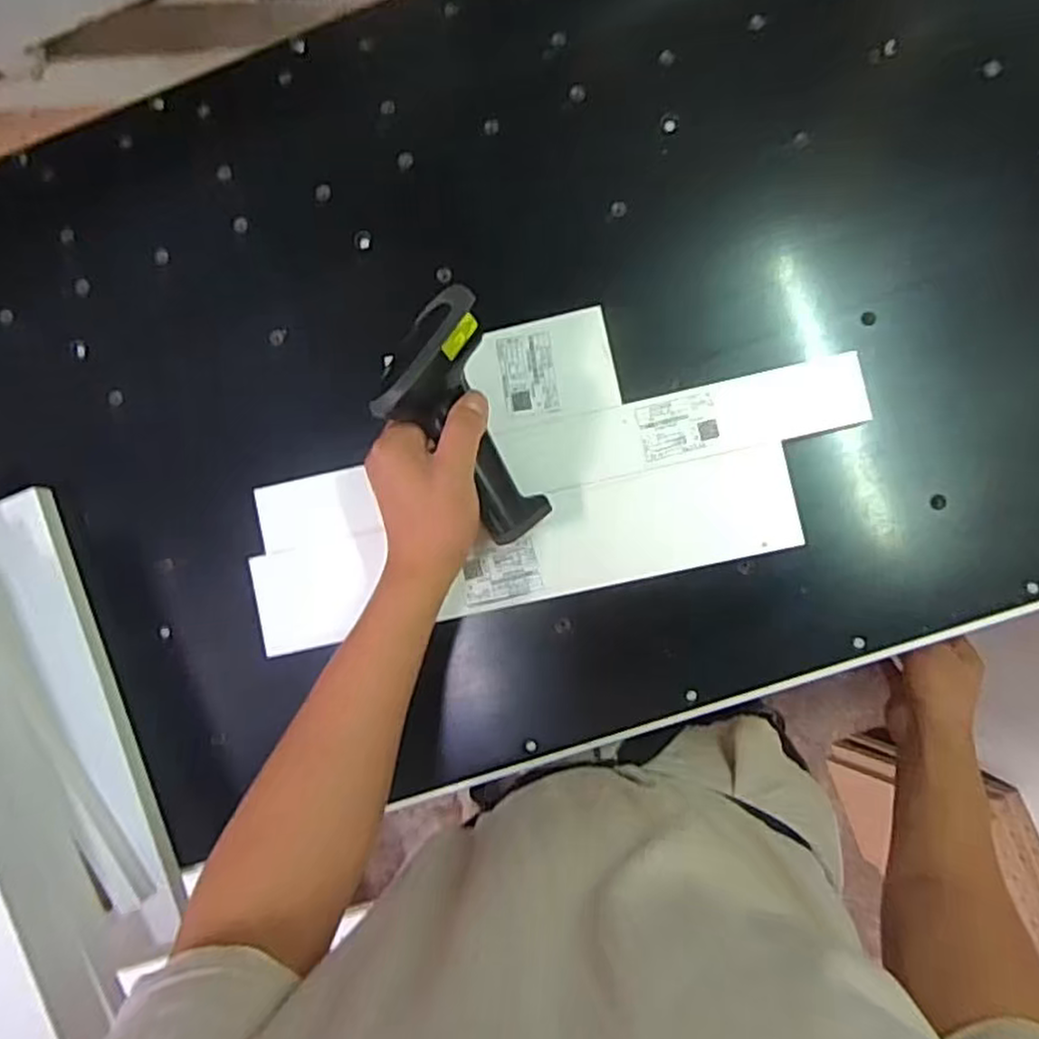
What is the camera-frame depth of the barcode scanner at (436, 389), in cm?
48.0
